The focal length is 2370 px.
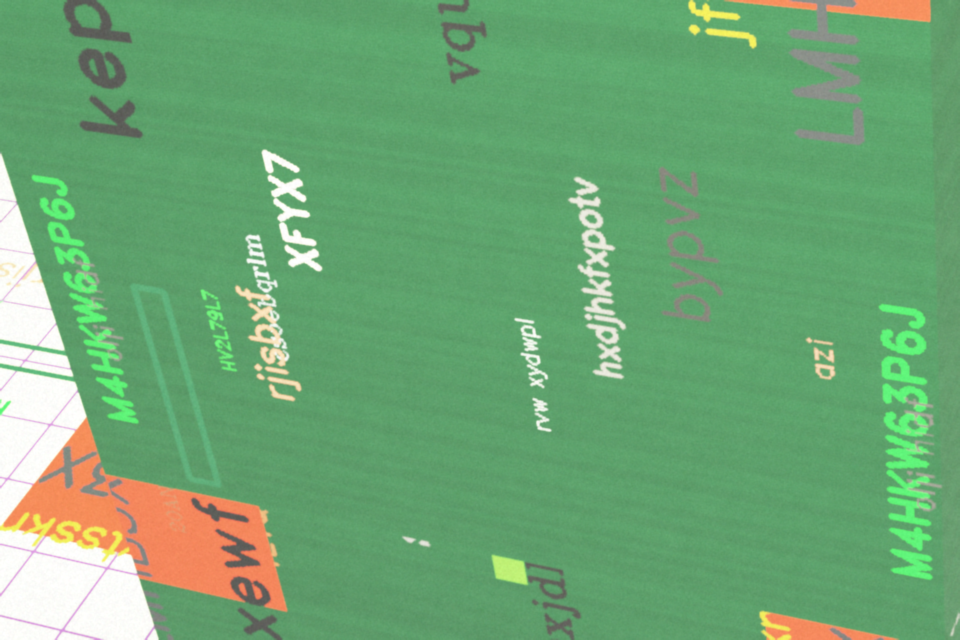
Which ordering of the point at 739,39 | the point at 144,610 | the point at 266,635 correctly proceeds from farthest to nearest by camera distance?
the point at 144,610 → the point at 266,635 → the point at 739,39

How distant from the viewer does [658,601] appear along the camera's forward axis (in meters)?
0.485

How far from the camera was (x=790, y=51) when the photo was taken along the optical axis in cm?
38.5

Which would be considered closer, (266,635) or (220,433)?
(220,433)

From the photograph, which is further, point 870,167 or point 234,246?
point 234,246

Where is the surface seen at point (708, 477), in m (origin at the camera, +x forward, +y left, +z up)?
(0.456, -0.044, -0.030)

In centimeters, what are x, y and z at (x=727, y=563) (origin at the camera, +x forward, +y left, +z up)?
(46.9, -4.9, -4.8)

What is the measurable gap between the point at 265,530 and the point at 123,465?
3.6 cm

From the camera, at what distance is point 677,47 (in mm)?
393

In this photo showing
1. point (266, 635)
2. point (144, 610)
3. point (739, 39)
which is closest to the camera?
point (739, 39)

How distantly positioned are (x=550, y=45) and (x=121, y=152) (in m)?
0.103

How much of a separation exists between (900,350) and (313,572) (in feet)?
0.540

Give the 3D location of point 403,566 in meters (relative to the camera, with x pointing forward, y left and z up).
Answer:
(0.512, 0.017, -0.053)

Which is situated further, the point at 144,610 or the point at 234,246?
the point at 144,610

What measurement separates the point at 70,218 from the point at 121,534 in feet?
0.657

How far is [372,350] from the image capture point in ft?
1.547

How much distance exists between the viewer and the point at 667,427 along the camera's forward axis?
1.481ft

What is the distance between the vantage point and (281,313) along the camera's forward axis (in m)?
0.475

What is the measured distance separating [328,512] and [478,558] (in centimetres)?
3.5

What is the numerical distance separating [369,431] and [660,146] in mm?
110

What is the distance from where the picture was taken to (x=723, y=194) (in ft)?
1.343

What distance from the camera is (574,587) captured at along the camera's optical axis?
493 mm

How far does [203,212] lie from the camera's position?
466mm
